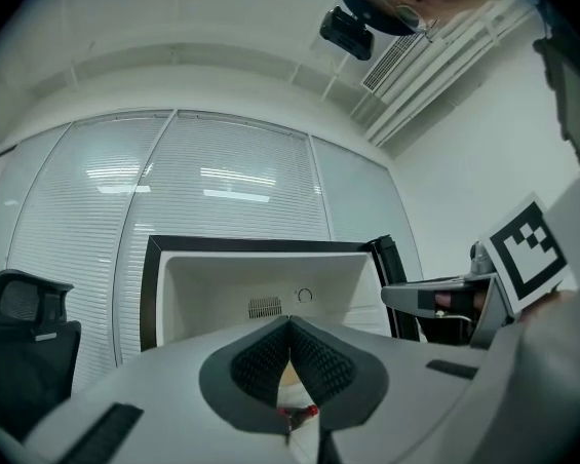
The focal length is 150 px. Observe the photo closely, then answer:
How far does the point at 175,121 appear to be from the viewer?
2.599ft

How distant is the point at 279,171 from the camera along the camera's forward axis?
946 millimetres

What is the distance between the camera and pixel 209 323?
296mm

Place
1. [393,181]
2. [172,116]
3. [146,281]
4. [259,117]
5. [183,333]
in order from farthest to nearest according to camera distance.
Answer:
[393,181], [259,117], [172,116], [183,333], [146,281]

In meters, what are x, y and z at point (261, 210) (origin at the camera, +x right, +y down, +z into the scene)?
(-0.150, -0.111, 0.799)

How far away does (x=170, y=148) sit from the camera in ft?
2.369

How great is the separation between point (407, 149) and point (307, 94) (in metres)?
1.390

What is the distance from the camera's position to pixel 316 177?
1.047 m

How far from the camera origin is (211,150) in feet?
2.694

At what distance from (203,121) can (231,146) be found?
32.9 cm

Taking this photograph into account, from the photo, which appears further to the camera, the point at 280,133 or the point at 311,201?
the point at 280,133

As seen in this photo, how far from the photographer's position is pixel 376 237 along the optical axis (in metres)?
1.069

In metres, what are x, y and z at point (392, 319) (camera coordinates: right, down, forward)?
(0.208, 0.174, 0.254)

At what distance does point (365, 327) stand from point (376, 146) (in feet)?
6.928

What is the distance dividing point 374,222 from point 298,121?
1080mm

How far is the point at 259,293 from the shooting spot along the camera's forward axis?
0.372 m

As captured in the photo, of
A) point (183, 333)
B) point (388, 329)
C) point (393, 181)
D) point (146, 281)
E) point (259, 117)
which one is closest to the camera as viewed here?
point (146, 281)

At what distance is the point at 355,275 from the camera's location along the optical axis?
341 millimetres

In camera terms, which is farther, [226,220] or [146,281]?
[226,220]

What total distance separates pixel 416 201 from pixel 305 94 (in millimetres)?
1780

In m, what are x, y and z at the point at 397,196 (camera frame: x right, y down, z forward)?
(1.145, -0.384, 1.456)

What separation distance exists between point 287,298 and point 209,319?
20.4 centimetres

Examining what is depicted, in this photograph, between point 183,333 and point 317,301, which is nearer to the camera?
point 183,333
